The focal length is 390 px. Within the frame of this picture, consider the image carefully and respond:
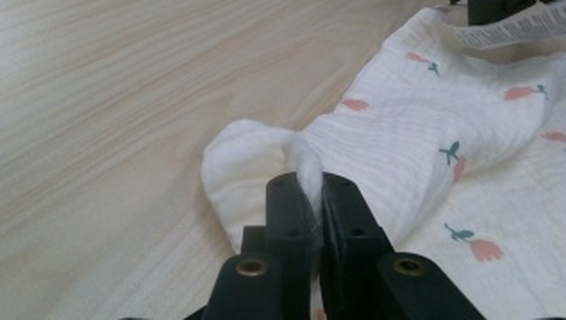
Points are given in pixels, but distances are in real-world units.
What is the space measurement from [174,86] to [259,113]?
0.045m

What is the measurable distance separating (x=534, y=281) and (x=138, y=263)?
0.174m

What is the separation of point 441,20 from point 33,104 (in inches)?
10.05

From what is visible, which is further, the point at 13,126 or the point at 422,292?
the point at 13,126

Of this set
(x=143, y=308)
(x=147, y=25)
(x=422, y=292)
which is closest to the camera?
(x=422, y=292)

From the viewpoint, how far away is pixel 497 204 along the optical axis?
20.2 centimetres

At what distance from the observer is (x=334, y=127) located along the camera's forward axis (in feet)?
0.620

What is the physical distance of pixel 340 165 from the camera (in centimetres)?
16.7

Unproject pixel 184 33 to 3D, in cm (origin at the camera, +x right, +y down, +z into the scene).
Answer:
(-5.7, -7.3, 22.5)

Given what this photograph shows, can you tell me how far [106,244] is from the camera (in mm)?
138

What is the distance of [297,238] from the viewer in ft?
0.255

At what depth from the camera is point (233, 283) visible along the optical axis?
2.59 inches

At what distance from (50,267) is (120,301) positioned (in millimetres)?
27

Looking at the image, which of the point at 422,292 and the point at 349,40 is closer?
the point at 422,292

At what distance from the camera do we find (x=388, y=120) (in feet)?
0.641

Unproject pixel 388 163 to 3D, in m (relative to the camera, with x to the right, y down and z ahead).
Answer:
(0.045, 0.002, 0.169)

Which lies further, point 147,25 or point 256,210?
point 147,25

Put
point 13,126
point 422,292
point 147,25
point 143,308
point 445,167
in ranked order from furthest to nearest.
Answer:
1. point 147,25
2. point 445,167
3. point 13,126
4. point 143,308
5. point 422,292

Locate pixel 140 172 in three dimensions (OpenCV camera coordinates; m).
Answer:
(-0.060, 0.005, 0.161)

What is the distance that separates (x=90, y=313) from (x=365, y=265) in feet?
0.317

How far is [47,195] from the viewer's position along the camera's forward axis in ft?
0.468

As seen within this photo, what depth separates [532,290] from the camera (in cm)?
17.4

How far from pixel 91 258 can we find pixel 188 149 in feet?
0.206
